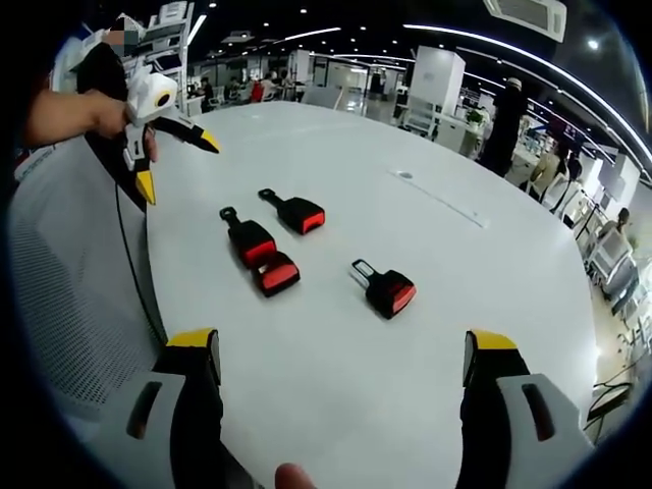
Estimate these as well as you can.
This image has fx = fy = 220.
Operator: What's the distance from my viewpoint to the spot at (x=378, y=264) in millimeters? Write numbers in words.
Robot: Three hundred thirty-one millimetres
Operator: Find the depth of the spot at (x=277, y=359). In millimeters, please. Write numbers in words.
Robot: Two hundred three millimetres
Operator: Compute the depth of the spot at (x=390, y=327) in camera coordinates. In millimeters, please. Write numbers in words.
Robot: Two hundred forty-nine millimetres
Operator: depth from camera for the spot at (x=313, y=166)
In millimeters, please. Write numbers in words.
Robot: Five hundred seventy-eight millimetres
Operator: Tell me which of the spot at (x=150, y=251) and the spot at (x=451, y=139) is more distant from the lens.
Robot: The spot at (x=451, y=139)
Operator: What's the camera depth reading for the spot at (x=297, y=288) in millimeters? Write numbers in words.
Robot: Two hundred seventy-eight millimetres
